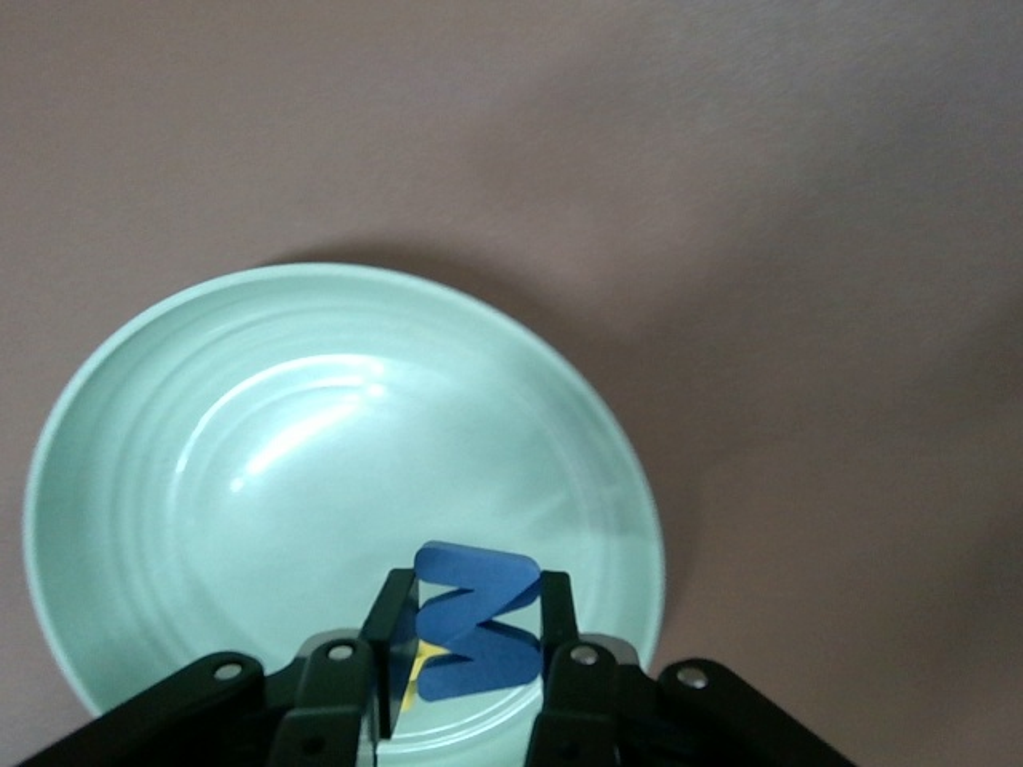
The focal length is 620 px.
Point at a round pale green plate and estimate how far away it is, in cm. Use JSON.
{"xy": [264, 443], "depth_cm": 20.8}
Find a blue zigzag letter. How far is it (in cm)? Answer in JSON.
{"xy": [496, 655], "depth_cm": 14.4}
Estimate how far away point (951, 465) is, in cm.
20.4
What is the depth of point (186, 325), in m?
0.183
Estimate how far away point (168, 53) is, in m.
0.183
